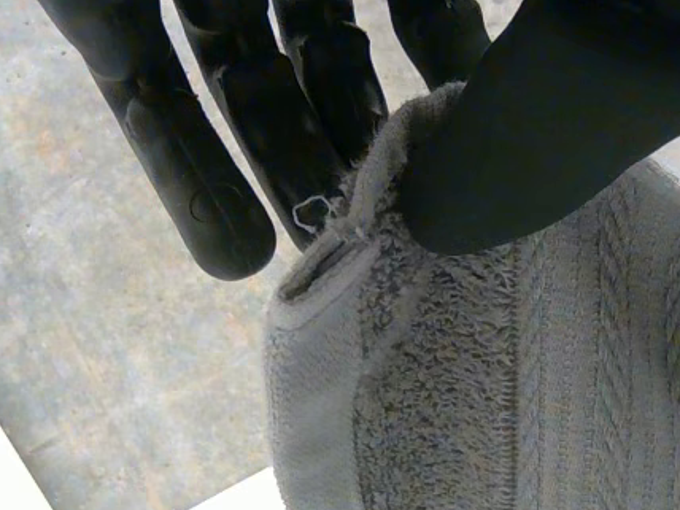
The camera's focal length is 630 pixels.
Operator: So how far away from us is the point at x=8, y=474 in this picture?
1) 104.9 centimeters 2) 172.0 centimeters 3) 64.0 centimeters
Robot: 3) 64.0 centimeters
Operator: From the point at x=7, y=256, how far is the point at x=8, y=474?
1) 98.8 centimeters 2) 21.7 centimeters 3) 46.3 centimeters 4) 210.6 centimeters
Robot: 2) 21.7 centimeters
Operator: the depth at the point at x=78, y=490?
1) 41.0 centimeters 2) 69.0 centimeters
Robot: 2) 69.0 centimeters
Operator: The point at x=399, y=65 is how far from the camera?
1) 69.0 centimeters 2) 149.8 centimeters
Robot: 1) 69.0 centimeters
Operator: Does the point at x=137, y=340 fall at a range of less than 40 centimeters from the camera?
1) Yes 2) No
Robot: 2) No
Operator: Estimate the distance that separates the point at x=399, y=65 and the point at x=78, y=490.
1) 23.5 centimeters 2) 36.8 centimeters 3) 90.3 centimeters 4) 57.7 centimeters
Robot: 4) 57.7 centimeters
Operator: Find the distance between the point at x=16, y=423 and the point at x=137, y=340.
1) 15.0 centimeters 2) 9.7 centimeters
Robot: 1) 15.0 centimeters
